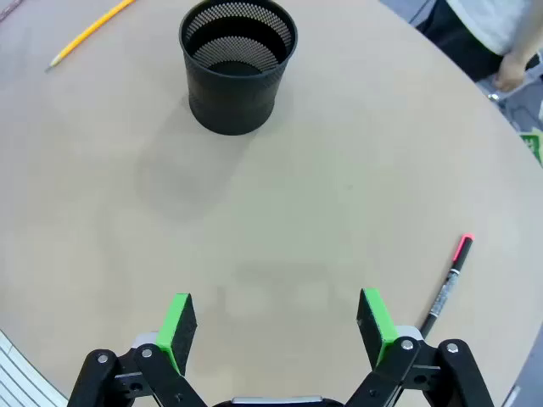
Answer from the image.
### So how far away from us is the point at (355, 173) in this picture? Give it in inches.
Around 11.4in.

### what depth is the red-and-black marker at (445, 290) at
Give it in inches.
Around 11.1in.

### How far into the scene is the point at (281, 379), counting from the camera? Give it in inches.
Around 9.9in.

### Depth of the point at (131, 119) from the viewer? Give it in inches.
Around 10.4in.

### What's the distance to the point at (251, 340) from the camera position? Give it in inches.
Around 10.0in.

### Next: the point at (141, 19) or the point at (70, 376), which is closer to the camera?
The point at (70, 376).

